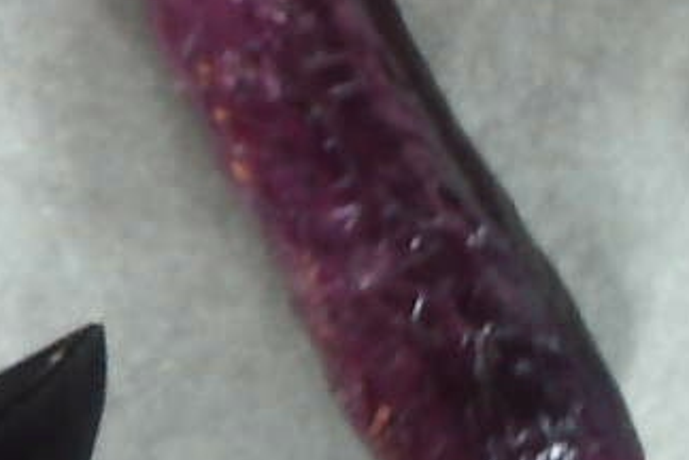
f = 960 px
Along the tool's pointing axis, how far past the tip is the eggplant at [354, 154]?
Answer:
Roughly 1.9 cm.
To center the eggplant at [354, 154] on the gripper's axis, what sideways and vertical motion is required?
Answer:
Left: 0.8 cm, up: 2.2 cm.
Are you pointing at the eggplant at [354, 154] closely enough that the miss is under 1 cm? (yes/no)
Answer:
No.
